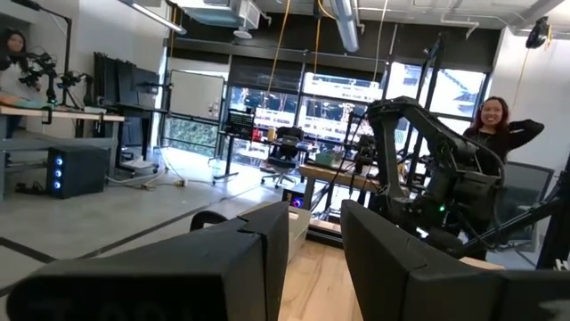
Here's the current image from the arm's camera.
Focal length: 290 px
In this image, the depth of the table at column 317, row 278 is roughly 59 cm.
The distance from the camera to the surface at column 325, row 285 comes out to 57 cm.
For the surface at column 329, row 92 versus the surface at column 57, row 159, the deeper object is the surface at column 329, row 92.
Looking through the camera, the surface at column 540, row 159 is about 358 cm away.
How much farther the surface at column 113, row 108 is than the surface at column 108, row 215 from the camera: 104 cm.
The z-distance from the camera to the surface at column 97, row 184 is 307 cm.
